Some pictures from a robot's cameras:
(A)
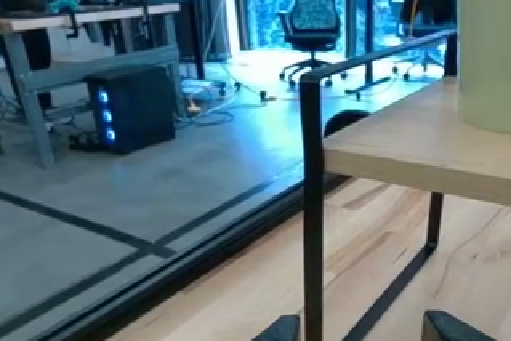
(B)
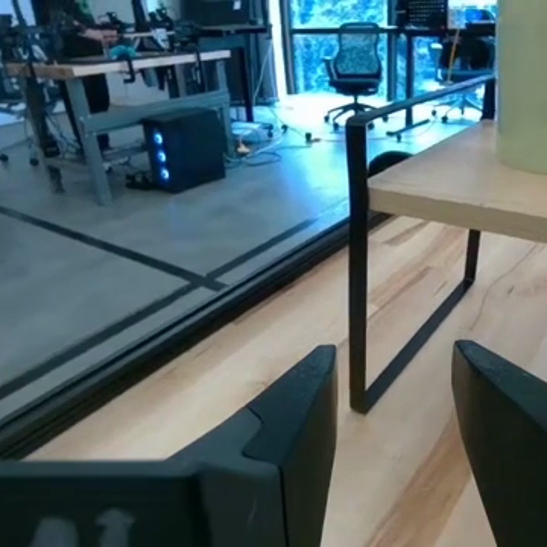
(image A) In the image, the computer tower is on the left.
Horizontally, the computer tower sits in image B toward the left.
